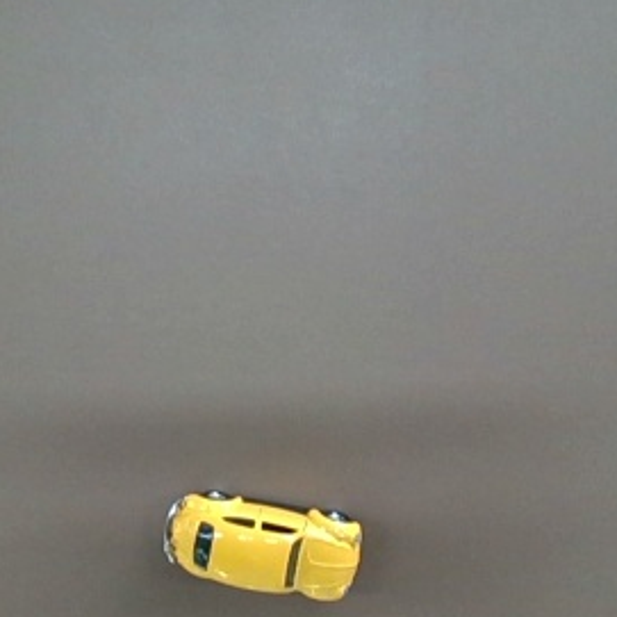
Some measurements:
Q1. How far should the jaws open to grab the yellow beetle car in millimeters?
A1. 50 mm

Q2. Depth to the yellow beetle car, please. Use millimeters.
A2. 478 mm

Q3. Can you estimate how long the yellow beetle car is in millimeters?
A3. 108 mm

